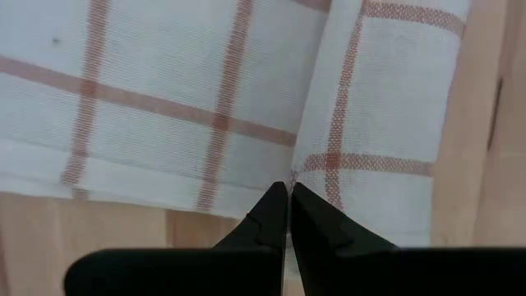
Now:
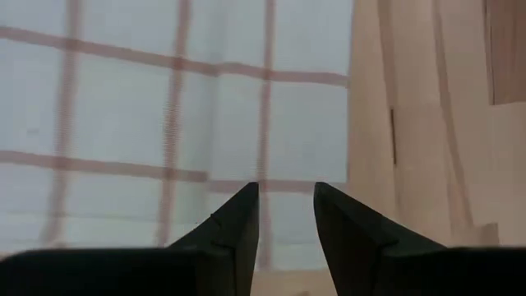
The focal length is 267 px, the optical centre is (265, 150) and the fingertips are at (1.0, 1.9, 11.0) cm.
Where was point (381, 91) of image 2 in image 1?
[498, 51]
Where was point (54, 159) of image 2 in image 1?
[81, 83]
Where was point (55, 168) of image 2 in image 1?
[81, 95]
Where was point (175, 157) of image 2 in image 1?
[232, 102]
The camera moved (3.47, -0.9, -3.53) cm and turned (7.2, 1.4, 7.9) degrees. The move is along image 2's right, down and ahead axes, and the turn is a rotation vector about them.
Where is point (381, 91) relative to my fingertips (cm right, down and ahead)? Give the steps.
Match in image 1: (498, 51)
Lens distortion: small
Without the rotation = (498, 51) rotated by (-7.2, -1.4, -7.9) degrees = (465, 61)
Disparity in x = 465 - 381 = 84 px
Pixels from centre = 465 - 265 = 200 px
Depth = (focal length · move right - pixels from centre · move ahead) / disparity = (267 · 3.47 - 200 · (-3.53)) / 84 = (926.49 - (-706)) / 84 = 1632.49 / 84 = 19.4 cm
Right of the camera = (x - centre x) · depth / focal length = (381 - 265) · 19.4 / 267 = 8.4 cm
Down from the camera = (y - centre y) · depth / focal length = (91 - 150) · 19.4 / 267 = -4.3 cm
Offset = (right, down, depth) - fingertips = (8.4, -4.3, 19.4) - (1.0, 1.9, 11.0) = (7.4, -6.2, 8.4) cm
Would closing now pinch that exact spot? no
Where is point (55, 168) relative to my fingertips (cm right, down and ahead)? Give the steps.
Match in image 1: (81, 95)
Lens distortion: small
Without the rotation = (81, 95) rotated by (-7.2, -1.4, -7.9) degrees = (70, 155)
Disparity in x = 70 - 55 = 15 px
Pixels from centre = 70 - 265 = -195 px
Depth = (focal length · move right - pixels from centre · move ahead) / disparity = (267 · 3.47 - (-195) · (-3.53)) / 15 = (926.49 - 688.35) / 15 = 238.14 / 15 = 15.9 cm
Right of the camera ≈ -12.7 cm
Down from the camera ≈ 1.1 cm
Offset = (right, down, depth) - fingertips = (-12.7, 1.1, 15.9) - (1.0, 1.9, 11.0) = (-13.7, -0.8, 4.9) cm
Would closing now pinch that exact spot? no
